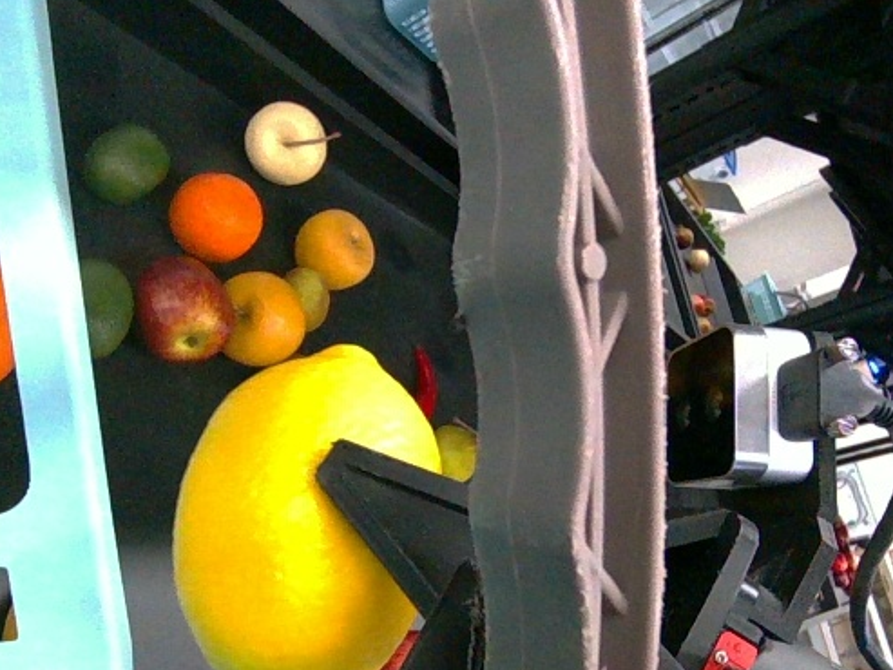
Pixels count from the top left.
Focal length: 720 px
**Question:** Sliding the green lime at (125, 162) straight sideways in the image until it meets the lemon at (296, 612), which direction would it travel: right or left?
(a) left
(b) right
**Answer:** b

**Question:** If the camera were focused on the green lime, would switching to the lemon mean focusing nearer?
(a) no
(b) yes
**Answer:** b

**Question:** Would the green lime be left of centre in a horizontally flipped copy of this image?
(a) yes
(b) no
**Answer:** b

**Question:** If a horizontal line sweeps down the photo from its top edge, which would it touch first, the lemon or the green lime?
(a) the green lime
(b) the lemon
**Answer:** a

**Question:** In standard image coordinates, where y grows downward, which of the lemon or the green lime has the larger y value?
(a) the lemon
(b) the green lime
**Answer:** a

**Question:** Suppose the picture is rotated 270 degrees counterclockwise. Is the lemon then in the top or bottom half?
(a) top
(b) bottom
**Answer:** a

